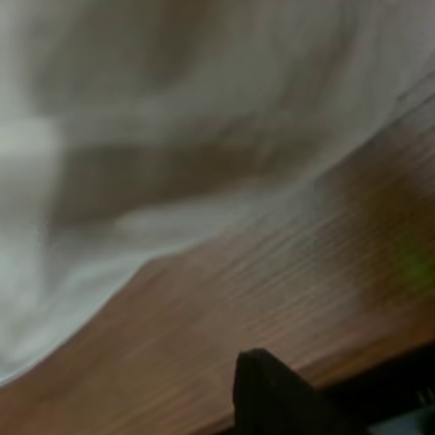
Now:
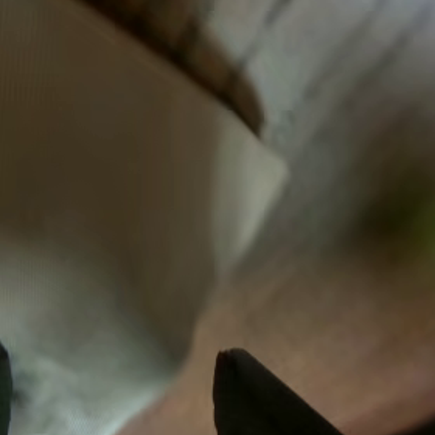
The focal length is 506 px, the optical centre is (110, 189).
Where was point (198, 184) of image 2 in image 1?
[314, 128]
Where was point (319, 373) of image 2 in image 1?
[320, 293]
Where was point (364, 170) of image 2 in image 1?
[403, 142]
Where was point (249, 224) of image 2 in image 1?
[330, 162]
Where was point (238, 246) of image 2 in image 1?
[318, 176]
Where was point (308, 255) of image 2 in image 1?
[353, 192]
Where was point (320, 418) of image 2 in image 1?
on the gripper
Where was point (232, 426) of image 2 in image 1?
on the gripper
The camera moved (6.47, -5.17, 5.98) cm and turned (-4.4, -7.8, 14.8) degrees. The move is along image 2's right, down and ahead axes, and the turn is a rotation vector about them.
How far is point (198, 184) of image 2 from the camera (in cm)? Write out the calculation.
Same point in image 1: (314, 128)
Lens distortion: small
With the camera's turn undone = (314, 128) rotated by (4.4, 7.8, -14.8) degrees = (373, 19)
Disparity in x = 373 - 198 = 175 px
Pixels from centre = 373 - 110 = 263 px
Depth = (focal length · move right - pixels from centre · move ahead) / disparity = (506 · 6.47 - 263 · 5.98) / 175 = (3273.82 - 1572.74) / 175 = 1701.08 / 175 = 9.7 cm
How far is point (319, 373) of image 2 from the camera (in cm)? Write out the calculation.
Same point in image 1: (320, 293)
Lens distortion: small
With the camera's turn undone = (320, 293) rotated by (4.4, 7.8, -14.8) degrees = (420, 190)
Disparity in y = 190 - 373 = -183 px
Pixels from centre = 190 - 189 = 1 px
Depth = (focal length · move down - pixels from centre · move ahead) / disparity = (506 · (-5.17) - 1 · 5.98) / (-183) = (-2616.02 - 5.98) / (-183) = -2622 / (-183) = 14.3 cm
